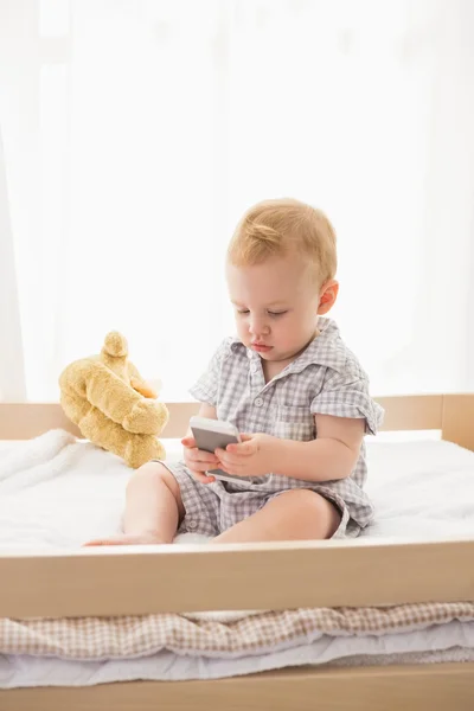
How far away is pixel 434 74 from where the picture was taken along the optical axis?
6.65 ft

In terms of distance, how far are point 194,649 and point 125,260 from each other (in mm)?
1233

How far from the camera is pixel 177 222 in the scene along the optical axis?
6.54ft

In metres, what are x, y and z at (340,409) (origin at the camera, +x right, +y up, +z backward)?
(0.15, -0.08, -1.17)

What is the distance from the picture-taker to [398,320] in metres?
2.11

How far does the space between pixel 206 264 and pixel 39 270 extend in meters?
0.40

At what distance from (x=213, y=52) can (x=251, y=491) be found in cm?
118

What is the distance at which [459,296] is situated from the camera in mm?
2111

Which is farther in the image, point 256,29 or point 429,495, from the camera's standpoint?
point 256,29

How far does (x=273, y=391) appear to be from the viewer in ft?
4.09

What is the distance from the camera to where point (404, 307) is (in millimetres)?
2105

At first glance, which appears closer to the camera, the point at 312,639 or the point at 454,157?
the point at 312,639

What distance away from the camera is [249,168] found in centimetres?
199

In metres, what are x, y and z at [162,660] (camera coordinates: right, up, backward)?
(-0.08, -0.34, -0.92)

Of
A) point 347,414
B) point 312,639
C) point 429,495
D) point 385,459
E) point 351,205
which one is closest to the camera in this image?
point 312,639

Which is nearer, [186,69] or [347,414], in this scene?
[347,414]

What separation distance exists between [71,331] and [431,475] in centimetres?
93

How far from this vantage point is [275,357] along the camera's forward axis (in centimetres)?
125

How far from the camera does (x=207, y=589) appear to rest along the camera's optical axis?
89 centimetres

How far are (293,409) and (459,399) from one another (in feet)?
2.33

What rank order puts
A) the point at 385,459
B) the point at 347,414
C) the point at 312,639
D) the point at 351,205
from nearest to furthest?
the point at 312,639 < the point at 347,414 < the point at 385,459 < the point at 351,205

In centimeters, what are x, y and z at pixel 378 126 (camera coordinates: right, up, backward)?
(35, 56, -203)

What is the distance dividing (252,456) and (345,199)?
113 centimetres
